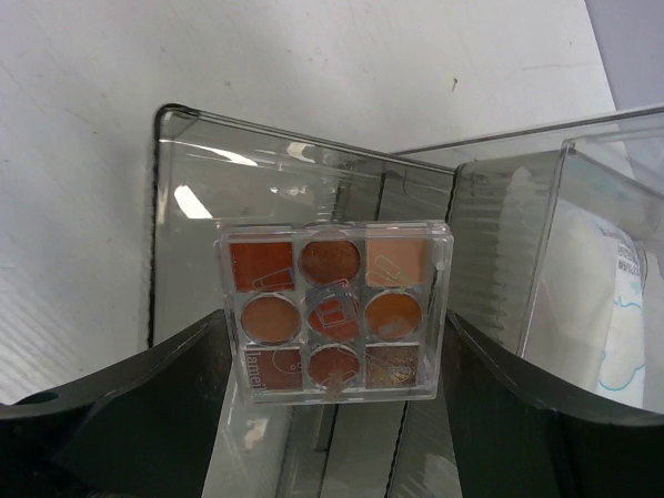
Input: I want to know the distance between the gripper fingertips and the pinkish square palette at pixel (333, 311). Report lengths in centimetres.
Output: 1.6
